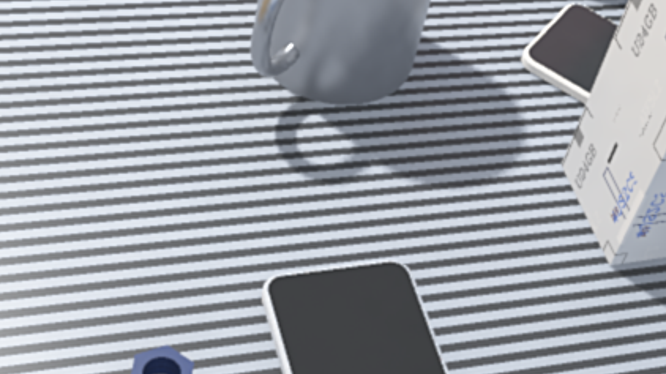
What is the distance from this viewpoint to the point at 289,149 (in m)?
0.719

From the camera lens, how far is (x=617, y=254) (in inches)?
27.29

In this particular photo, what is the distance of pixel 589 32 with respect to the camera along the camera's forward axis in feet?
2.641

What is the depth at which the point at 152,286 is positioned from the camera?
0.650 meters

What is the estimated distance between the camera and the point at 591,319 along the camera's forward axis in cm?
67.5

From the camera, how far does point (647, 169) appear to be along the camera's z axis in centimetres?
65.1

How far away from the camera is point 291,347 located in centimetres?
62.9
